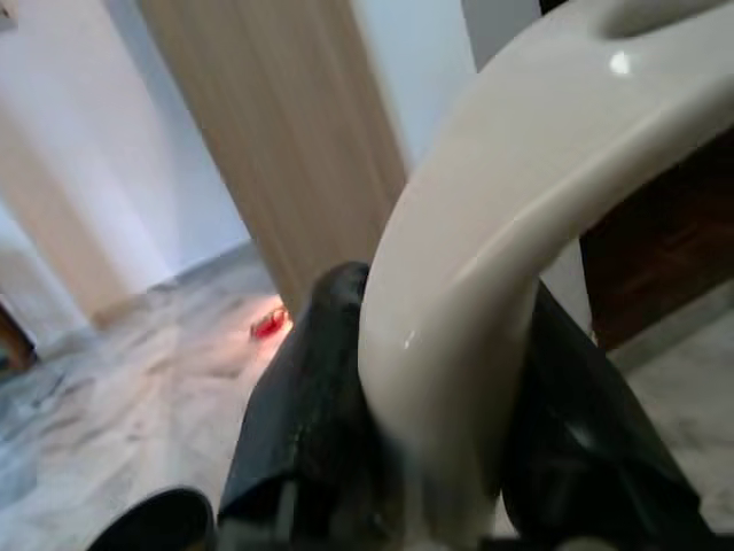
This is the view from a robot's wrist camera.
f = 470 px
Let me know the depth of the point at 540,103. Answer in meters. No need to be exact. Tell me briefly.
The camera sees the point at 540,103 at a depth of 0.07 meters.
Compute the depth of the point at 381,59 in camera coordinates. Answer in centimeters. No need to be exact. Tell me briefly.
In camera coordinates, the point at 381,59 has a depth of 102 centimeters.
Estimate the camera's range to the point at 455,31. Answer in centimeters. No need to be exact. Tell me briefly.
Looking through the camera, the point at 455,31 is about 78 centimeters away.
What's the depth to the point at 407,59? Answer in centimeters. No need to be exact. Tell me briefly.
Measured from the camera, the point at 407,59 is 92 centimeters away.
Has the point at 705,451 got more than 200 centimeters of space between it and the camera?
No.
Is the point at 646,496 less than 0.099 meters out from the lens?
Yes.
